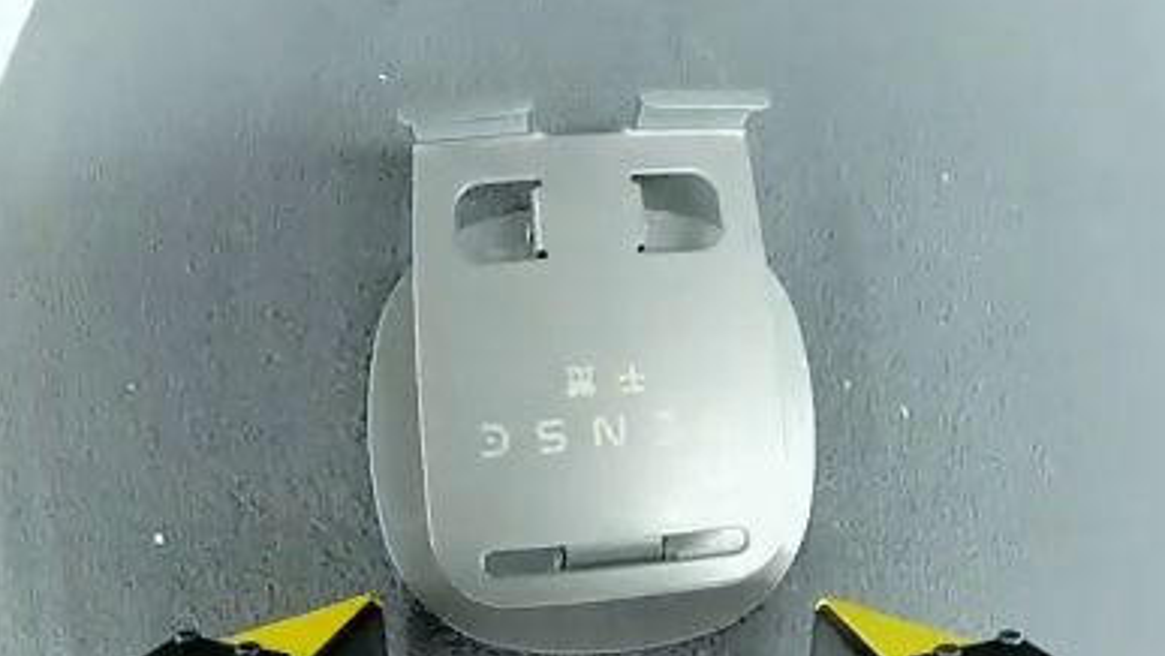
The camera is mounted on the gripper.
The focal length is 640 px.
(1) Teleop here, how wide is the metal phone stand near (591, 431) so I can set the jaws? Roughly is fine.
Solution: 8 centimetres
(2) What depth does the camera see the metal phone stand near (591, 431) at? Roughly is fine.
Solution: 10 centimetres
